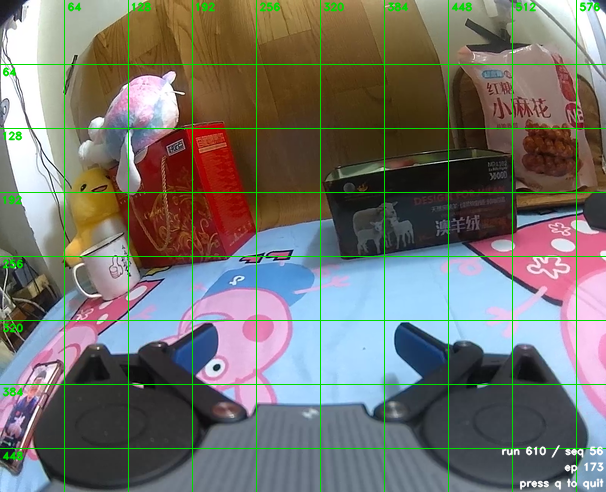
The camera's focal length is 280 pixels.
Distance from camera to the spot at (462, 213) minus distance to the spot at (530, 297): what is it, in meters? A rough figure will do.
by 0.09 meters
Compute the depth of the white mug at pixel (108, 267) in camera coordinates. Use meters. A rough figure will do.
Estimated at 0.36 meters.
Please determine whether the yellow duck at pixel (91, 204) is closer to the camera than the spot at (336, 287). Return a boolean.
False
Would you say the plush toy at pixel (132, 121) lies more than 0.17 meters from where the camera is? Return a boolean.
True
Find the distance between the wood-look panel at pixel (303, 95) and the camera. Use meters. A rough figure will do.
Depth: 0.39 meters.
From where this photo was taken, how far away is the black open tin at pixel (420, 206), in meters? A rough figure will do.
Approximately 0.26 meters.
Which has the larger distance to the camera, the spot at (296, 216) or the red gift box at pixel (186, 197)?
The spot at (296, 216) lies farther out.
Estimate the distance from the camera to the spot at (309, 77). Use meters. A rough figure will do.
Maybe 0.38 meters.
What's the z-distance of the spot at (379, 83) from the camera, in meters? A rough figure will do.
Depth: 0.36 meters.
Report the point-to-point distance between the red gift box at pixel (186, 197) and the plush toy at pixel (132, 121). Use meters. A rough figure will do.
0.15 meters or so.
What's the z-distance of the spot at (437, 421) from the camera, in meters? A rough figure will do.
About 0.05 meters.
